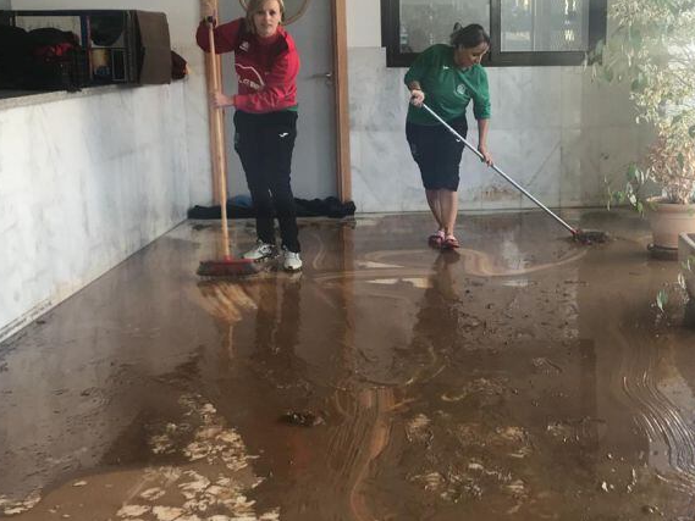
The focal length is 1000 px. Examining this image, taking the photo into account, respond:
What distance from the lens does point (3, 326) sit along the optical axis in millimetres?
4436

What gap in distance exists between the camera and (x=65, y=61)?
17.6 feet

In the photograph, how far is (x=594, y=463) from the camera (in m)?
2.93

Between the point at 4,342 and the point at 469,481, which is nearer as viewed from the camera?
the point at 469,481

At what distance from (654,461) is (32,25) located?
5.75 meters

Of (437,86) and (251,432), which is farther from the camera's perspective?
(437,86)

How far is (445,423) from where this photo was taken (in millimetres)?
3277

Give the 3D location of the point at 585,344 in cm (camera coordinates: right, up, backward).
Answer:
(99, -35, -410)

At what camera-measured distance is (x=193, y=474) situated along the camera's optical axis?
2993 millimetres

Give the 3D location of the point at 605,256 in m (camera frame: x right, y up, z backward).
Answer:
(1.52, 0.02, -5.81)

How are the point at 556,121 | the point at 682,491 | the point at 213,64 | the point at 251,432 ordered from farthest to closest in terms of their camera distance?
the point at 556,121, the point at 213,64, the point at 251,432, the point at 682,491

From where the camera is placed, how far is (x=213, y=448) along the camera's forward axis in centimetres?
318

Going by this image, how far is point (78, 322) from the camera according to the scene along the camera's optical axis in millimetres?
4722

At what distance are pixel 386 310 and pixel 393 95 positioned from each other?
3.00m

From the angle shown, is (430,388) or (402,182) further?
(402,182)

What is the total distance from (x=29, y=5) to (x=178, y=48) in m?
1.03

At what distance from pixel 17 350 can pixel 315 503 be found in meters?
2.04

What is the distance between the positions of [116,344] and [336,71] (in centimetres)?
358

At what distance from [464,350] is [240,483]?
4.62 ft

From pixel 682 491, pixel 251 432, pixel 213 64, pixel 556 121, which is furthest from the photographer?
pixel 556 121

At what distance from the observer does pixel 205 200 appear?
7.52 m

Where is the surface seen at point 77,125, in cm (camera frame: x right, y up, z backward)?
(-139, 70, -537)

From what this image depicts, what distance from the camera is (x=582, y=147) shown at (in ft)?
24.5
